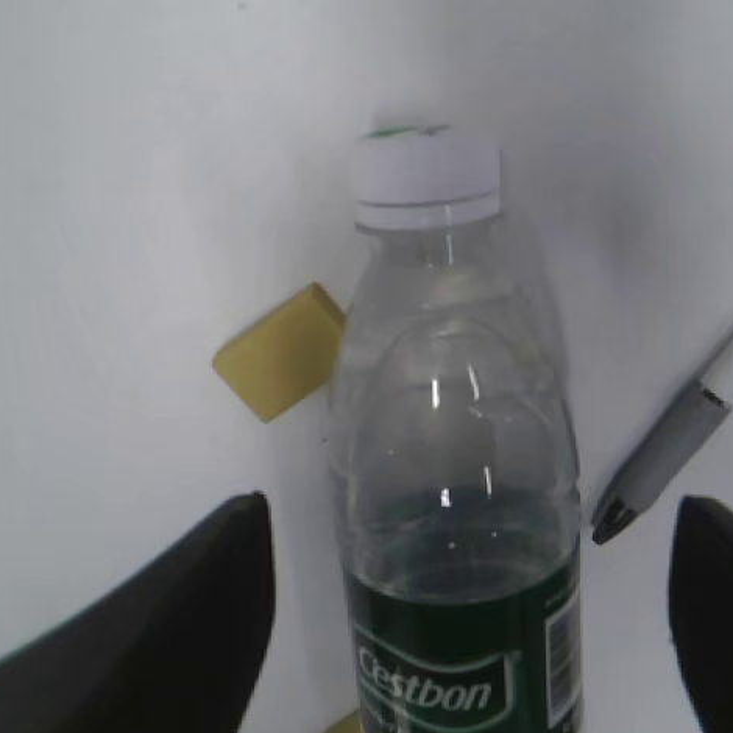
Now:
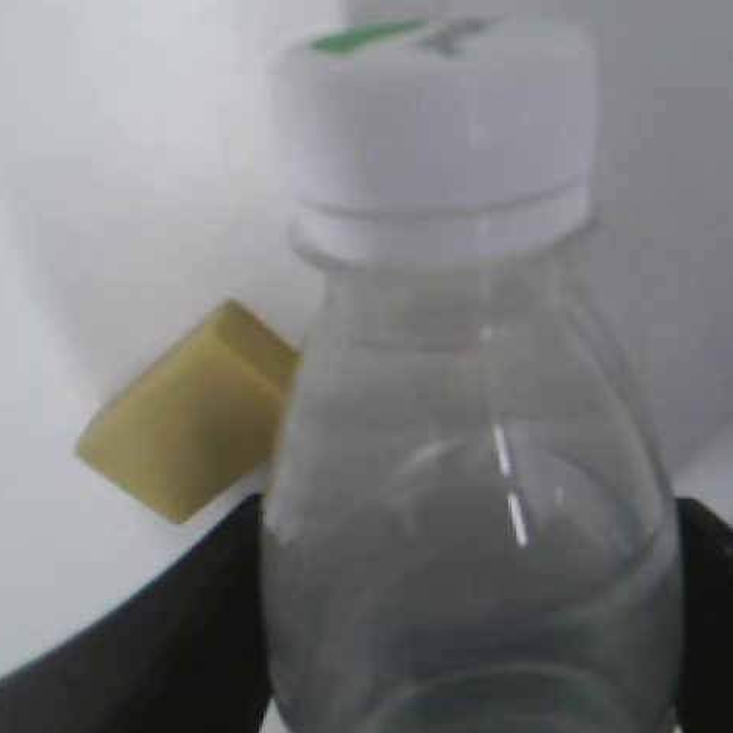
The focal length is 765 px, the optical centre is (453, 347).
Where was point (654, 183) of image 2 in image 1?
[566, 229]
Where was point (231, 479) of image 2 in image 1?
[302, 395]
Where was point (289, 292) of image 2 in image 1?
[351, 279]
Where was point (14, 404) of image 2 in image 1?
[167, 342]
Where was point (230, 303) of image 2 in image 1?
[314, 284]
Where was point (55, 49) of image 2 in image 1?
[243, 129]
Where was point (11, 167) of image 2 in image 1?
[203, 192]
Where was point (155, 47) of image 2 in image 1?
[299, 133]
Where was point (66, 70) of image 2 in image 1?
[247, 141]
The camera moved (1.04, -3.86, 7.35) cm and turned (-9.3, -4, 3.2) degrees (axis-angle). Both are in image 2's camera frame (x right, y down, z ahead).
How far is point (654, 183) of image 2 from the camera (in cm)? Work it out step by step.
Match in image 1: (566, 229)
Lens distortion: small
With the camera's turn undone = (566, 229) rotated by (9.3, 4, -3.2) degrees = (616, 87)
Parallax in y = 87 − 183 = -96 px
Pixels from centre = 87 − 347 = -260 px
Depth = (focal length × move down − pixels from centre × move ahead) / parallax = (765 × (-3.86) − (-260) × 7.35) / (-96) = (-2952.9 − (-1911)) / (-96) = -1041.9 / (-96) = 10.9 cm
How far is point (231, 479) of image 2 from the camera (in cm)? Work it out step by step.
Match in image 1: (302, 395)
Lens distortion: small
With the camera's turn undone = (302, 395) rotated by (9.3, 4, -3.2) degrees = (356, 278)
Parallax in y = 278 − 479 = -201 px
Pixels from centre = 278 − 347 = -69 px
Depth = (focal length × move down − pixels from centre × move ahead) / parallax = (765 × (-3.86) − (-69) × 7.35) / (-201) = (-2952.9 − (-507.15)) / (-201) = -2445.75 / (-201) = 12.2 cm
